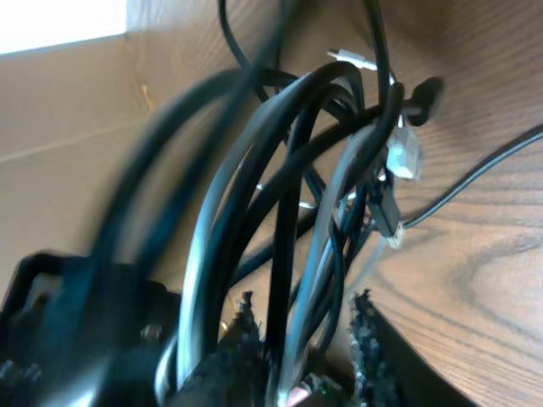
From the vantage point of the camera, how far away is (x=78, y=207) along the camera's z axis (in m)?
0.873

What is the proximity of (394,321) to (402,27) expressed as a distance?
242mm

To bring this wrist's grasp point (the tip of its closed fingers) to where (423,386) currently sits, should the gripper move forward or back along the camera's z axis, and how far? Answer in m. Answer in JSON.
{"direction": "back", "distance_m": 0.037}

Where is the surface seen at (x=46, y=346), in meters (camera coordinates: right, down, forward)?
(-0.068, 0.044, 0.115)

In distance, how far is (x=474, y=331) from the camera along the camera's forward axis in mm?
240

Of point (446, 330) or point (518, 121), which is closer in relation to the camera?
point (518, 121)

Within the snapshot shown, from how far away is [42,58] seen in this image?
852mm

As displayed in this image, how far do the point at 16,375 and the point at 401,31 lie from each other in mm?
230

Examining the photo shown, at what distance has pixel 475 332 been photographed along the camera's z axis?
24.0 cm

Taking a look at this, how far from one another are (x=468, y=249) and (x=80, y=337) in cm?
20.8

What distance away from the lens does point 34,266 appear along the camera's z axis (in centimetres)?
14.6

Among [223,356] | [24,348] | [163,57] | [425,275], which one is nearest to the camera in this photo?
[223,356]

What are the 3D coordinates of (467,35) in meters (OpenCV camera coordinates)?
(0.095, -0.081, 0.171)

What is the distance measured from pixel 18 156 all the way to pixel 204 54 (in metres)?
0.589

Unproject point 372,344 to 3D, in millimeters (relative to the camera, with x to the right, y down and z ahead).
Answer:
(20, 27, 70)

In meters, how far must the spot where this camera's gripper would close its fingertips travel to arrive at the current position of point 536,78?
0.151

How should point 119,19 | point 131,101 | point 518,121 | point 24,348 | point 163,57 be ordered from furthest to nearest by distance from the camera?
point 131,101 → point 119,19 → point 163,57 → point 518,121 → point 24,348

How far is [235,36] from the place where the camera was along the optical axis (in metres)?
0.390

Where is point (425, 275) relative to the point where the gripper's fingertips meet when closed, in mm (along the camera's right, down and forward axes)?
(108, 18, 167)

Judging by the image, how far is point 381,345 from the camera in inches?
2.72

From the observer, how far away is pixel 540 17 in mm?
142

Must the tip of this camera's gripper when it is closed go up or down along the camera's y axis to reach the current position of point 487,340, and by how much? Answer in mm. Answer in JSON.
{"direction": "down", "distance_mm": 56}

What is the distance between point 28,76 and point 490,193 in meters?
0.970

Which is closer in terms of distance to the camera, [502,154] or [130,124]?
[502,154]

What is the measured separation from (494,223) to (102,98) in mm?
918

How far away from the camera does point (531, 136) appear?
0.162 meters

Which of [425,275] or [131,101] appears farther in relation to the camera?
[131,101]
